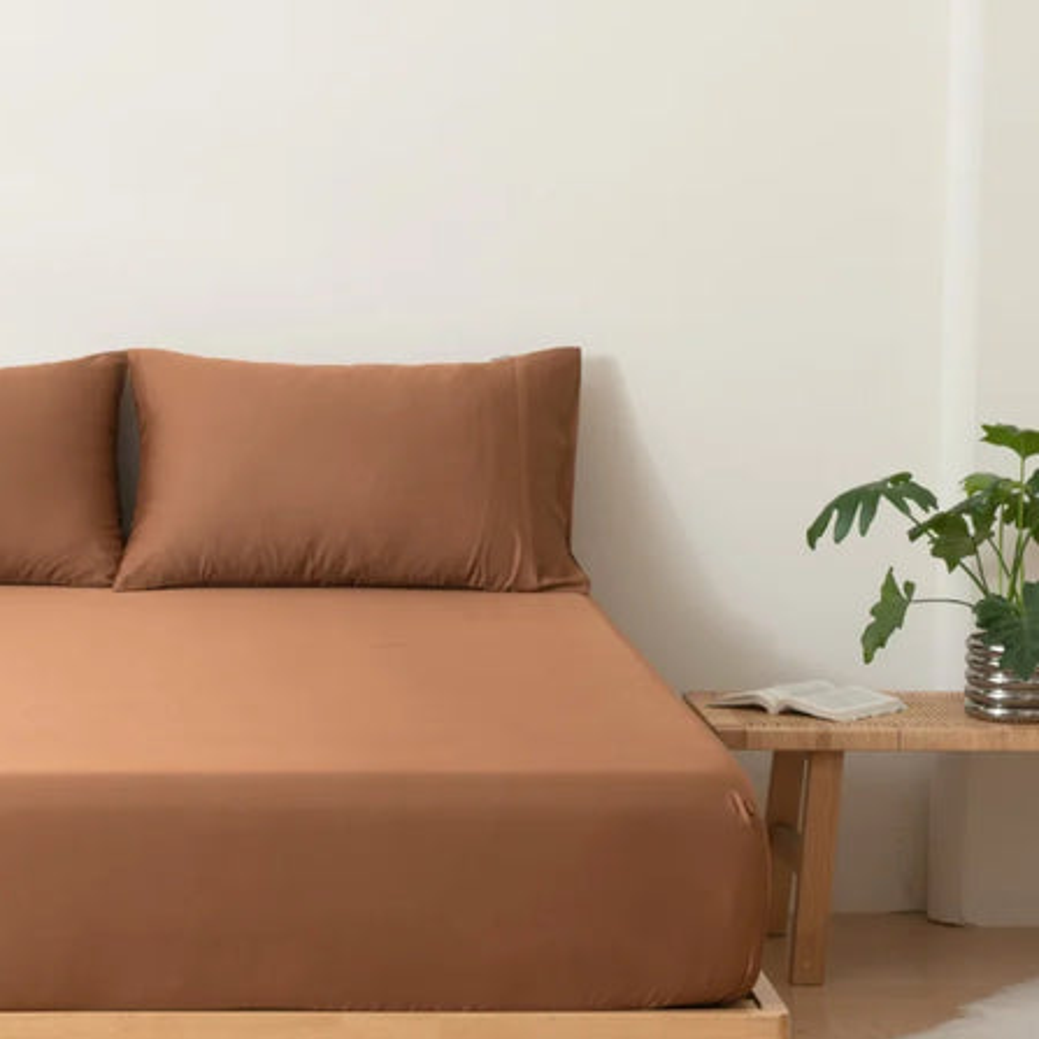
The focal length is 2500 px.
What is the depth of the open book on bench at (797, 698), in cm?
390.2
